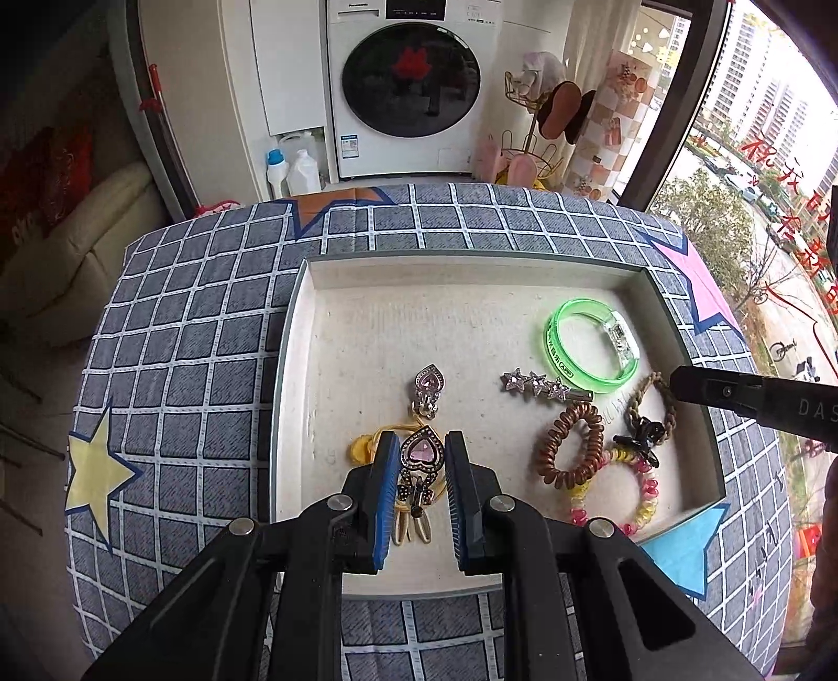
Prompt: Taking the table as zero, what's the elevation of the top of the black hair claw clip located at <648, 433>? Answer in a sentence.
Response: Measured up from the table, the highest point of the black hair claw clip located at <648, 433> is at 1 inch.

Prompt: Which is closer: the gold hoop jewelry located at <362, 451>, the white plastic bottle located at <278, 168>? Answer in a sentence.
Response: Of the gold hoop jewelry located at <362, 451> and the white plastic bottle located at <278, 168>, the lower depth value goes to the gold hoop jewelry.

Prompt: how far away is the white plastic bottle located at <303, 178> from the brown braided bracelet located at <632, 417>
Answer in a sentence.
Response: A straight line from the brown braided bracelet located at <632, 417> to the white plastic bottle located at <303, 178> would be 48 inches long.

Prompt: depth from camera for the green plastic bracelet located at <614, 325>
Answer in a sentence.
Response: Measured from the camera, the green plastic bracelet located at <614, 325> is 9 inches away.

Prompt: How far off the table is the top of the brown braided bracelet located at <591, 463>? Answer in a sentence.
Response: Measured up from the table, the highest point of the brown braided bracelet located at <591, 463> is at 1 inch.

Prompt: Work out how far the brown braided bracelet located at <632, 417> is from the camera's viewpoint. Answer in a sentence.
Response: The z-distance from the camera to the brown braided bracelet located at <632, 417> is 8 inches.

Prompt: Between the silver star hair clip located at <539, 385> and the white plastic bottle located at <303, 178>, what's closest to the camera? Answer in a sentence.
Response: Comparing how far the silver star hair clip located at <539, 385> and the white plastic bottle located at <303, 178> are from the camera, the nearer is the silver star hair clip.

